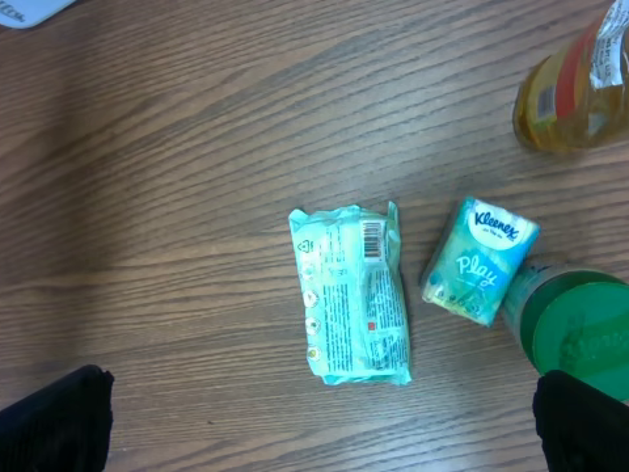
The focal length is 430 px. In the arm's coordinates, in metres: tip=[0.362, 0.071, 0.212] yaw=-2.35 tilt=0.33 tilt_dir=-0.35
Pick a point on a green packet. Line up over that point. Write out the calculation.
Green packet: pixel (346, 237)
Where the gripper would land: (375, 249)
Error right in the picture ≈ -0.020 m
Error up in the picture ≈ 0.007 m
Picture right, in the arm's axes = (cos(yaw), sin(yaw)) = (cos(-2.35), sin(-2.35)) = (-0.703, -0.711)
Picture up, in the arm's axes = (-sin(yaw), cos(yaw)) = (0.711, -0.703)
Move = error right × picture right + error up × picture up = -0.020 × (-0.703, -0.711) + 0.007 × (0.711, -0.703) = (0.019, 0.009) m
New position = tip + move = (0.362, 0.071) + (0.019, 0.009) = (0.381, 0.080) m
Distance to move = √(0.019² + 0.009²) = 0.021 m
Lined up before moving (within 0.02 m)? 0.021 ≥ 0.02, so no
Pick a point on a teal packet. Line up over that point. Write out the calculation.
Teal packet: pixel (489, 236)
Where the gripper would land: (375, 249)
Error right in the picture ≈ 0.073 m
Error up in the picture ≈ 0.012 m
Picture right, in the arm's axes = (cos(yaw), sin(yaw)) = (cos(-2.35), sin(-2.35)) = (-0.703, -0.711)
Picture up, in the arm's axes = (-sin(yaw), cos(yaw)) = (0.711, -0.703)
Move = error right × picture right + error up × picture up = 0.073 × (-0.703, -0.711) + 0.012 × (0.711, -0.703) = (-0.043, -0.060) m
New position = tip + move = (0.362, 0.071) + (-0.043, -0.060) = (0.319, 0.011) m
Distance to move = √((-0.043)² + (-0.060)²) = 0.074 m
Lined up before moving (within 0.02 m)? 0.074 ≥ 0.02, so no
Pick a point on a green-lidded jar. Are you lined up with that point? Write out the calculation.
Green-lidded jar: pixel (589, 327)
Where the gripper would land: (375, 249)
Error right in the picture ≈ 0.112 m
Error up in the picture ≈ -0.025 m
Picture right, in the arm's axes = (cos(yaw), sin(yaw)) = (cos(-2.35), sin(-2.35)) = (-0.703, -0.711)
Picture up, in the arm's axes = (-sin(yaw), cos(yaw)) = (0.711, -0.703)
Move = error right × picture right + error up × picture up = 0.112 × (-0.703, -0.711) + (-0.025) × (0.711, -0.703) = (-0.097, -0.062) m
New position = tip + move = (0.362, 0.071) + (-0.097, -0.062) = (0.265, 0.009) m
Distance to move = √((-0.097)² + (-0.062)²) = 0.115 m
Lined up (within 0.02 m)? 0.115 ≥ 0.02, so no
